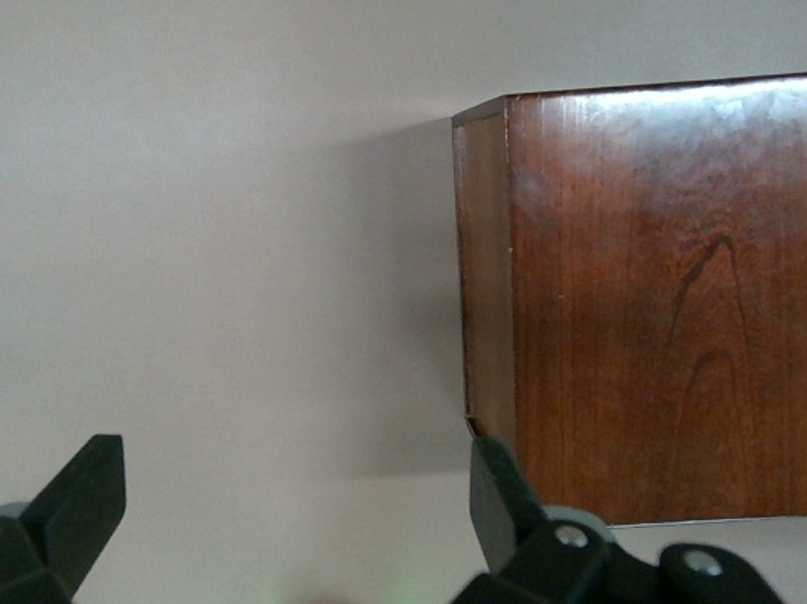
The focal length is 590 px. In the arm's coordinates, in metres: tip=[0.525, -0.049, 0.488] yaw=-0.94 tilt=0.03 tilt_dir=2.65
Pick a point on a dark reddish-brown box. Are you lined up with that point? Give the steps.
Dark reddish-brown box: at (638, 219)
Going straight down, the gripper lands at: (336, 256)
Error right in the picture ≈ 0.228 m
Error up in the picture ≈ 0.050 m
Picture right, in the arm's axes = (cos(yaw), sin(yaw)) = (cos(-0.94), sin(-0.94)) = (0.590, -0.808)
Picture up, in the arm's axes = (-sin(yaw), cos(yaw)) = (0.808, 0.590)
Move = error right × picture right + error up × picture up = 0.228 × (0.590, -0.808) + 0.050 × (0.808, 0.590) = (0.175, -0.155) m
Target = tip + move = (0.525, -0.049) + (0.175, -0.155) = (0.700, -0.204) m
Length of the move = √(0.175² + (-0.155)²) = 0.234 m
Lined up (within 0.02 m)? 0.234 ≥ 0.02, so no
